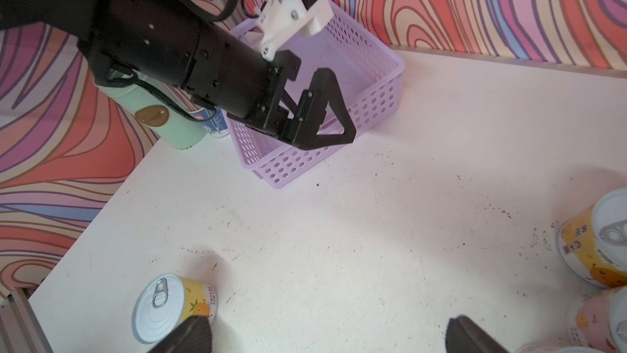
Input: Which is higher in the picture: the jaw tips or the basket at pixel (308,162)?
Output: In the picture, the basket at pixel (308,162) appears higher than the jaw tips.
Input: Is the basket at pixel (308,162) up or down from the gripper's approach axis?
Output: Shift down.
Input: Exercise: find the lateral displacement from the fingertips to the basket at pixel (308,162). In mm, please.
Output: From here, 41 millimeters left.
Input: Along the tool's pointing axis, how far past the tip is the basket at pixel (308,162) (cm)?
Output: Approximately 30.1 centimeters.
